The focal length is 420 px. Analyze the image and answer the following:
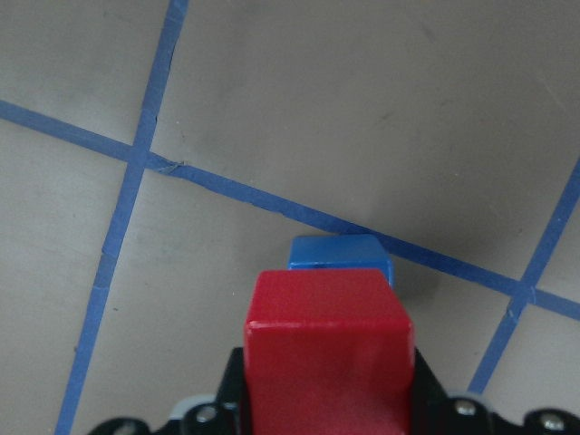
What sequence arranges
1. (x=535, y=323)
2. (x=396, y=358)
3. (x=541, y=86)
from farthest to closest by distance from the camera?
(x=535, y=323)
(x=541, y=86)
(x=396, y=358)

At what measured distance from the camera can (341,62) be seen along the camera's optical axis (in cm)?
22.5

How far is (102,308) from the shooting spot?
0.258 metres

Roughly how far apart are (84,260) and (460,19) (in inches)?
9.85

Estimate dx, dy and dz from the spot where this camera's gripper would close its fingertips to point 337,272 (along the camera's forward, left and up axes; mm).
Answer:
(1, -6, 37)

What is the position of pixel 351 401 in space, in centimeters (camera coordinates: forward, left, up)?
(12.5, -1.8, -5.4)

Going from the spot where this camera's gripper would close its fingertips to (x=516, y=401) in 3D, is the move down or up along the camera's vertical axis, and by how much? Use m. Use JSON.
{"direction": "down", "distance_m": 0.056}

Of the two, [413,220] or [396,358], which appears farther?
[413,220]

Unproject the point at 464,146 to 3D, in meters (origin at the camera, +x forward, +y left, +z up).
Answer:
(0.231, -0.094, 0.039)

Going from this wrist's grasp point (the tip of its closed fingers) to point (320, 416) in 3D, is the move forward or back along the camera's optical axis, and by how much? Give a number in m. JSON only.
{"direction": "back", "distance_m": 0.034}

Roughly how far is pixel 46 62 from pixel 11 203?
8.5cm

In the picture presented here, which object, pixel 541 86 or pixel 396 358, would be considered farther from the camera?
pixel 541 86

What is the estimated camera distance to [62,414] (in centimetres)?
27.4

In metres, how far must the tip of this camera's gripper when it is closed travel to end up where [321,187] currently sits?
0.108

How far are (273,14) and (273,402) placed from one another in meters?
0.188

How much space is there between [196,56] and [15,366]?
225mm

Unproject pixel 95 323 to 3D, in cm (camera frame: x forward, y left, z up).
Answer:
(26.0, 12.1, -6.5)

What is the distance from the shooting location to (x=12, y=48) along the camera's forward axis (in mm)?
229

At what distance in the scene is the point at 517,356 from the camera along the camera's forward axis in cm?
25.4

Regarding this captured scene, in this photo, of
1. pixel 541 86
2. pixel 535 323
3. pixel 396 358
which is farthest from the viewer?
pixel 535 323

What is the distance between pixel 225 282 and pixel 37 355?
0.433 feet

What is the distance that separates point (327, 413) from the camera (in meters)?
0.126

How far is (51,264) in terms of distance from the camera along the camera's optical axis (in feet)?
0.832

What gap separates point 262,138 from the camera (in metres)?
0.234

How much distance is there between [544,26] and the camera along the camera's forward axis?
8.56 inches

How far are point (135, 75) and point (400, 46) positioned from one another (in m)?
0.143

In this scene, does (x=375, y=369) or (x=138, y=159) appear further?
(x=138, y=159)
